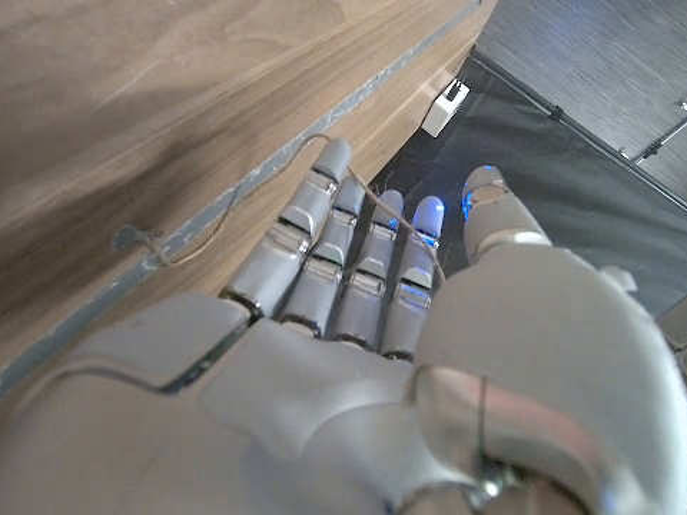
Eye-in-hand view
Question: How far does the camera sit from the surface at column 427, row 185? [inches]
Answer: The depth is 27.4 in.

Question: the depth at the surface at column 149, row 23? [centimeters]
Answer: 11.7 cm or so.

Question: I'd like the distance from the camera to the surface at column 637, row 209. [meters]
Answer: 0.789 m from the camera.

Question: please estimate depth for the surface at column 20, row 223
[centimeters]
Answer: It's about 12.2 cm away.

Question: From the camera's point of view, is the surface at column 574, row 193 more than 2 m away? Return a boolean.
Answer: false

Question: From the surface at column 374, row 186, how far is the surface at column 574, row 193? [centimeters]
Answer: Just about 54.1 cm.

